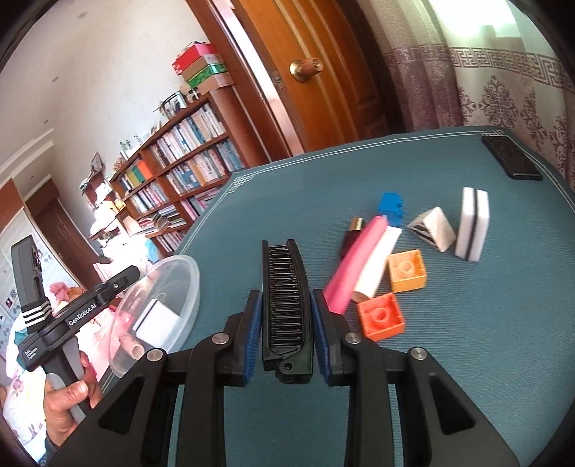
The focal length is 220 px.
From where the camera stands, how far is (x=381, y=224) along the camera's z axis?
7.54 inches

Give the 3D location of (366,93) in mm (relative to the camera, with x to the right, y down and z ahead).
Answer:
(316, -561, 665)

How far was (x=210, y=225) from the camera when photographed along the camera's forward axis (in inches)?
17.95

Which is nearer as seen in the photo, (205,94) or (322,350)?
(322,350)

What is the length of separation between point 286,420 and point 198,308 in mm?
187

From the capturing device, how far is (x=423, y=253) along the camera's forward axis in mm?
195

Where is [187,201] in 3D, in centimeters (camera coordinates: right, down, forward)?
(-76.0, -30.4, 160.7)

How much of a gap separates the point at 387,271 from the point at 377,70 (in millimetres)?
898

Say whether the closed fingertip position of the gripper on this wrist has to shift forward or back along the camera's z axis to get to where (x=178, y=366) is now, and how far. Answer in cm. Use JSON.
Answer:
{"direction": "back", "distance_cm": 6.5}

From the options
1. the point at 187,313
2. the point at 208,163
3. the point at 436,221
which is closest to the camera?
the point at 436,221

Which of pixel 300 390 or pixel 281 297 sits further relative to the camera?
pixel 300 390

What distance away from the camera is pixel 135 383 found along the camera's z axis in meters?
0.049

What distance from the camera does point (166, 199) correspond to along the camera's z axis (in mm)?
1655

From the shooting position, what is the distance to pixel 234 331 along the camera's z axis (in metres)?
0.085

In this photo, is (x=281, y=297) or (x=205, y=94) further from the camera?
(x=205, y=94)

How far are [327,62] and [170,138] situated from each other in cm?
117.2

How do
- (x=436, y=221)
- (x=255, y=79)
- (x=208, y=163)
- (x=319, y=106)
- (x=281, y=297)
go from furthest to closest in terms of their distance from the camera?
(x=208, y=163) > (x=255, y=79) > (x=319, y=106) > (x=436, y=221) > (x=281, y=297)

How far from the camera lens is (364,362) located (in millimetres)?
63

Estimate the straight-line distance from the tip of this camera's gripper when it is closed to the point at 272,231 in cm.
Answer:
21.5

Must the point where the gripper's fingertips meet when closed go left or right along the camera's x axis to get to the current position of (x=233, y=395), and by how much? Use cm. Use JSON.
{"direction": "left", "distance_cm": 4.9}

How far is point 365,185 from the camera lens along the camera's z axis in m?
0.324

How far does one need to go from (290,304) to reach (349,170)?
1.104ft

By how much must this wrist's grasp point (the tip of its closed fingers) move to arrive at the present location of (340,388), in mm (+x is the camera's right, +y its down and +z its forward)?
(44, 81, 13)

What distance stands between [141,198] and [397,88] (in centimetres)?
215.8

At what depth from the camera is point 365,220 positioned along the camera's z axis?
0.269 meters

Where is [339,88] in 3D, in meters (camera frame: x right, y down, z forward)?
(0.182, -0.495, 0.585)

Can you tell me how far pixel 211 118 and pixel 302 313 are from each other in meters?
1.298
